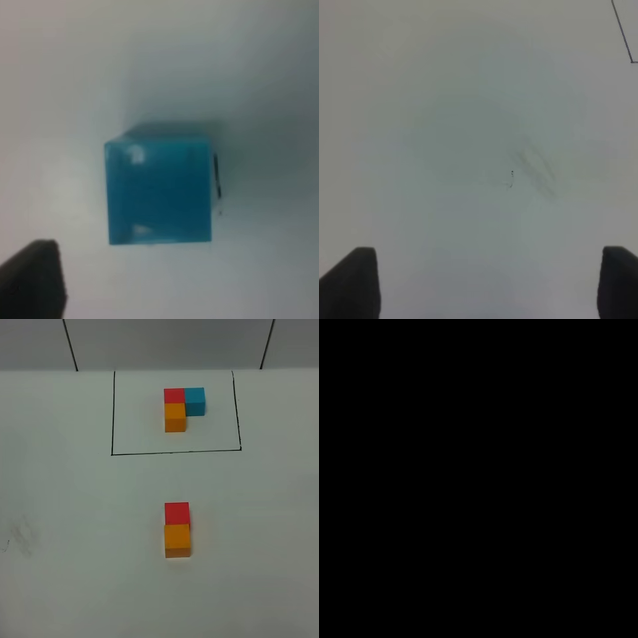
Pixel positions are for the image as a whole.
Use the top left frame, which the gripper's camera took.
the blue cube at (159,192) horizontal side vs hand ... left
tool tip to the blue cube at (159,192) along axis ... 4.4 centimeters
